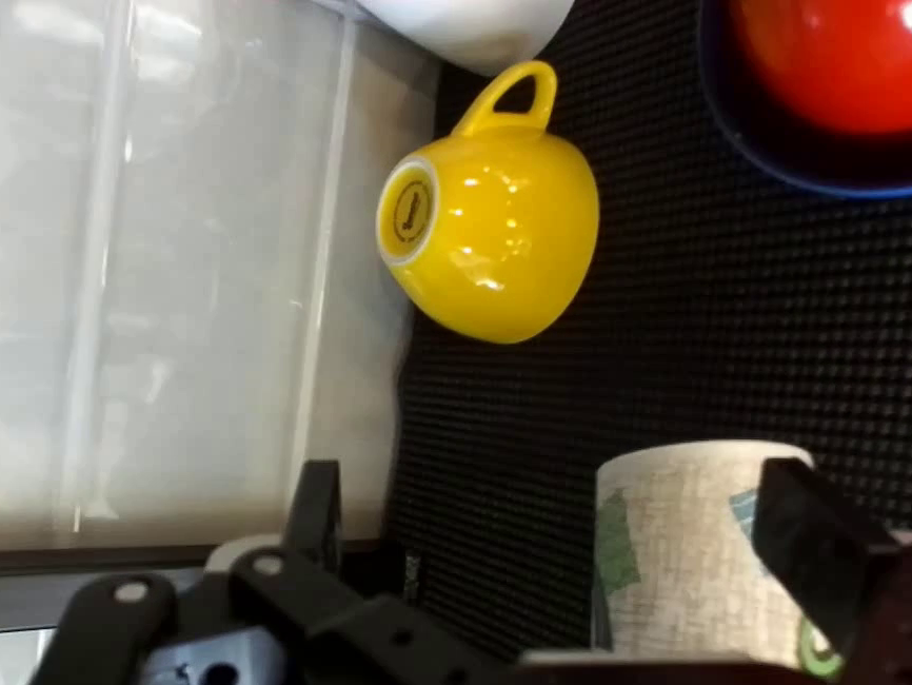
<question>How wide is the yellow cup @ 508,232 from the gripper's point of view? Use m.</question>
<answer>Approx. 0.090m.</answer>
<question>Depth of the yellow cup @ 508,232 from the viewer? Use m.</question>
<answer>Approx. 0.295m.</answer>
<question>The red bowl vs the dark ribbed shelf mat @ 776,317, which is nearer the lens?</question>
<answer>The red bowl.</answer>
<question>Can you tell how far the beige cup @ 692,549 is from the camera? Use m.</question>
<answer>Approx. 0.194m.</answer>
